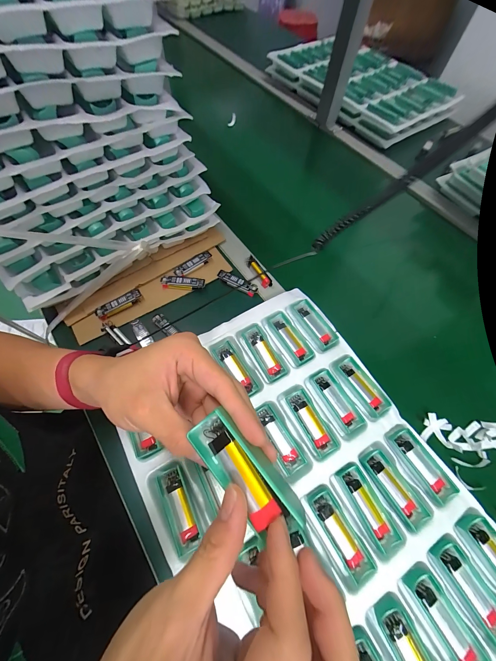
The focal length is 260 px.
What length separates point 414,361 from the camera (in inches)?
37.31

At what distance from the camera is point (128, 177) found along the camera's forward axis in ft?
1.11

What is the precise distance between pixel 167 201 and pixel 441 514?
541 mm

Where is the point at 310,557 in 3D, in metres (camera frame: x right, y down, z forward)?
(0.032, 0.118, 0.134)

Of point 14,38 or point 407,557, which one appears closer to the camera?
point 14,38

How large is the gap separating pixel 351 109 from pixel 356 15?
15.3cm

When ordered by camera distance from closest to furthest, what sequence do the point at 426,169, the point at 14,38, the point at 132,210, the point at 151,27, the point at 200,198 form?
the point at 14,38 → the point at 151,27 → the point at 132,210 → the point at 200,198 → the point at 426,169

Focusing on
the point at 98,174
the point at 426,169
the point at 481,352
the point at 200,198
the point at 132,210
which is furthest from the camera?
the point at 481,352

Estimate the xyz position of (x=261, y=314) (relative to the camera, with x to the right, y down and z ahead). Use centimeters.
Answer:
(2.1, -2.4, 39.4)

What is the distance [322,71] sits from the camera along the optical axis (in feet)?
2.22

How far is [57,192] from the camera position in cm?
30.3

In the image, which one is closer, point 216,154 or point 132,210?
point 132,210

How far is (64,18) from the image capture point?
218 mm

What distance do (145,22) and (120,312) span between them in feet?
1.05

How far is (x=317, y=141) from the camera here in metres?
0.72

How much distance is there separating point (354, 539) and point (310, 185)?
2.938 feet

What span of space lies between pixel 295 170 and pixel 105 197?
0.68m

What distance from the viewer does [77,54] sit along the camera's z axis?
0.23m

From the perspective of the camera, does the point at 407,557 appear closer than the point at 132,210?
Yes

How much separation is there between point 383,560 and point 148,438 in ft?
0.93

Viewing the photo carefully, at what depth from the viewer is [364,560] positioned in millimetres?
268

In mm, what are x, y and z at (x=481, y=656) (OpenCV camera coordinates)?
(214, 299, 237)

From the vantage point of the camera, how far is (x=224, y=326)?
38.4 cm
